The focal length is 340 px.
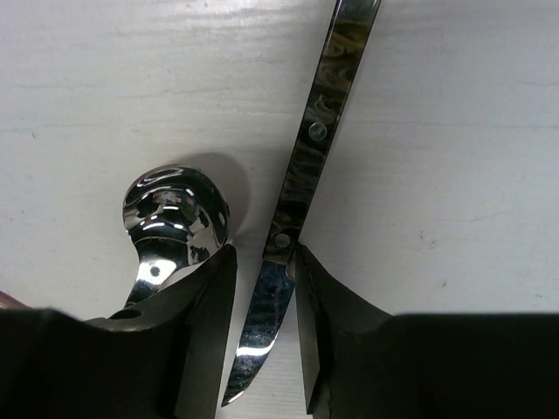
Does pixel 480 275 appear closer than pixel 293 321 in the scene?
Yes

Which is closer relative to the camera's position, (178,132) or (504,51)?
(504,51)

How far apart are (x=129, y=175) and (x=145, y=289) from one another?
0.046 meters

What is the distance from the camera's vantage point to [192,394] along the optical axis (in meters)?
0.076

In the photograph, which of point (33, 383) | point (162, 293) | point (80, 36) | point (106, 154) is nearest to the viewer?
point (33, 383)

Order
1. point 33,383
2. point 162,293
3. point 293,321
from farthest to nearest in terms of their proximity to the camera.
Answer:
point 293,321, point 162,293, point 33,383

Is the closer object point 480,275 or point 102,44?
point 102,44

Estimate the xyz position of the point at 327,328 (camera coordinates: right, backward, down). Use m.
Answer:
(0.009, -0.065, 0.022)

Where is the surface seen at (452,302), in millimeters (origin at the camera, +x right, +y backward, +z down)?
(78, -154, 40)

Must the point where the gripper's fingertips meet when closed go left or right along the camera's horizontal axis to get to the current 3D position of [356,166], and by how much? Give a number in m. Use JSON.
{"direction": "right", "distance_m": 0.035}

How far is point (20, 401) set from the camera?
3.0 centimetres

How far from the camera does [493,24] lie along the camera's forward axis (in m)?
0.102

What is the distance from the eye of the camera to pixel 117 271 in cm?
16.4

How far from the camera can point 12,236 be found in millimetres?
160

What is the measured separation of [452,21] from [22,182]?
0.174 metres

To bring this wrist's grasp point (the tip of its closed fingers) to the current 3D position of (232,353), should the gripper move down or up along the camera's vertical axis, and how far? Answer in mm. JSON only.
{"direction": "down", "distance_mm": 58}

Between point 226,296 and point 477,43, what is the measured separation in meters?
0.116

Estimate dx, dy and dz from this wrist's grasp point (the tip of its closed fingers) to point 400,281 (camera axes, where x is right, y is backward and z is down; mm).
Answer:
(60, -2, 13)

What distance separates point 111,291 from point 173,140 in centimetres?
9.0

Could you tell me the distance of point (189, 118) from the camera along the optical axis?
0.408 feet

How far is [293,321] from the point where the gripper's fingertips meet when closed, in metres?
0.043

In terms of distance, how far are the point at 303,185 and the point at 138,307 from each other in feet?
0.242

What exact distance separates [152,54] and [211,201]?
5.4cm

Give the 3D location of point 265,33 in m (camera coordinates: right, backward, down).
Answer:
(-0.005, -0.109, -0.058)

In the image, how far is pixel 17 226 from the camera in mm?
156

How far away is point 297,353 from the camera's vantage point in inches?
7.12

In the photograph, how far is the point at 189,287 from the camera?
95mm
